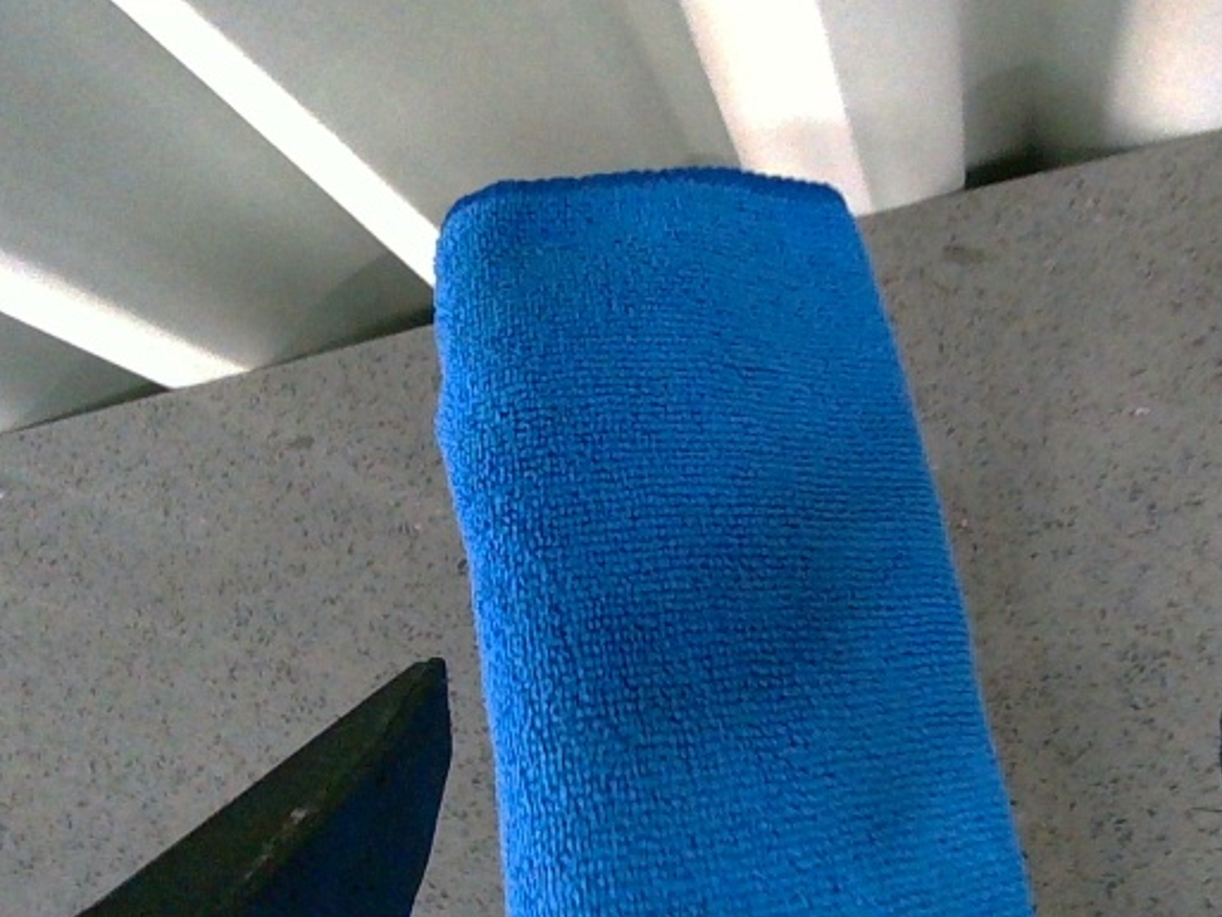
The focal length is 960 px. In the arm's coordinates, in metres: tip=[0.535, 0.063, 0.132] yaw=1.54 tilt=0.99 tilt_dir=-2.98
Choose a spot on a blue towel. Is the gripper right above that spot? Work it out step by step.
Blue towel: pixel (756, 832)
Going straight down, the gripper lands at: (905, 807)
Gap right in the picture ≈ -0.023 m
Gap up in the picture ≈ -0.006 m
Picture right, in the arm's axes = (cos(yaw), sin(yaw)) = (cos(1.54), sin(1.54)) = (0.031, 1.000)
Picture up, in the arm's axes = (-sin(yaw), cos(yaw)) = (-1.000, 0.031)
Move = gap right × picture right + gap up × picture up = -0.023 × (0.031, 1.000) + (-0.006) × (-1.000, 0.031) = (0.005, -0.023) m
Target = tip + move = (0.535, 0.063) + (0.005, -0.023) = (0.540, 0.040) m
Length of the move = √(0.005² + (-0.023)²) = 0.024 m
Lined up (within 0.02 m)? 0.024 ≥ 0.02, so no
